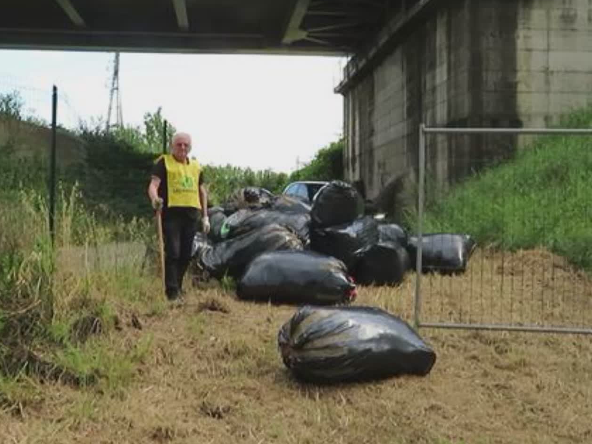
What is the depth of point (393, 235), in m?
8.375
